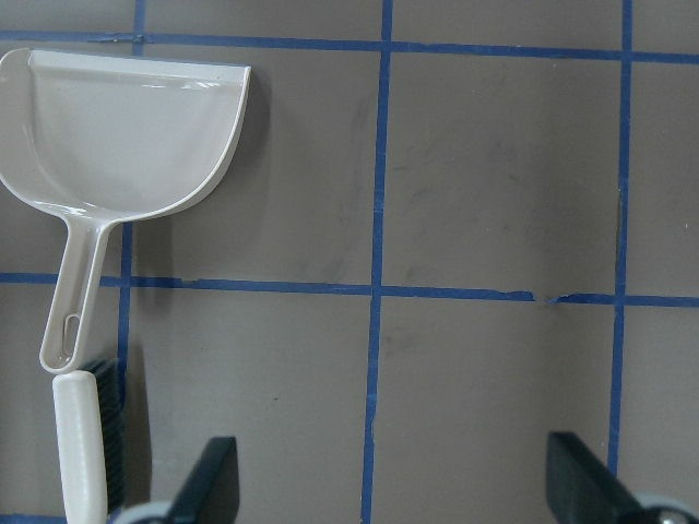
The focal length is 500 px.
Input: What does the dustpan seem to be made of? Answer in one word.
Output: Plastic
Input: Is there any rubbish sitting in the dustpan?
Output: No, the dustpan is empty.
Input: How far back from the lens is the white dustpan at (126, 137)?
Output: About 486 mm
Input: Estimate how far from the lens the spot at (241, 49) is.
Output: About 487 mm
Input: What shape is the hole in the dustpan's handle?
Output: The hole is a long, rounded oval.
